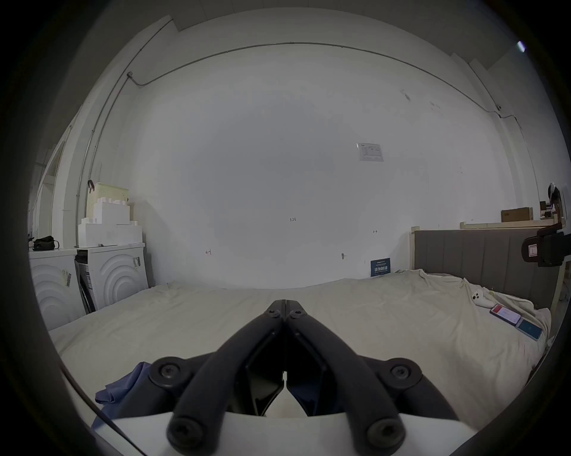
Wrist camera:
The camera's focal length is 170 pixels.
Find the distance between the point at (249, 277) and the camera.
115.8 cm
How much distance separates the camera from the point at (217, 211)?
117.5 cm
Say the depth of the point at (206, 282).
116.6 cm
